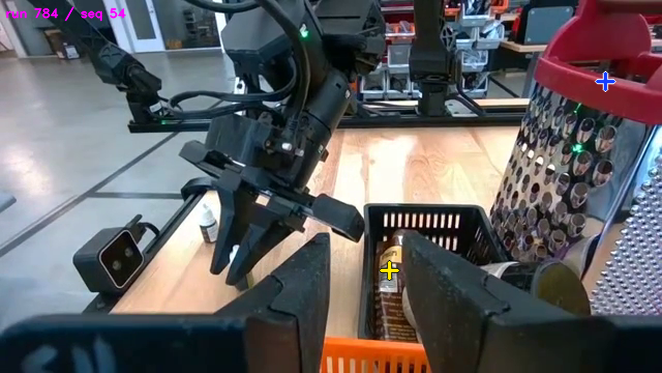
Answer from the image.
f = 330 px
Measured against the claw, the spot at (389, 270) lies right.
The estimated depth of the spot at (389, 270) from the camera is 28cm.
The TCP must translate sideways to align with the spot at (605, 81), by 13cm right.
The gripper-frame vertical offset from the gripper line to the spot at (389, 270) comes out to 11cm down.
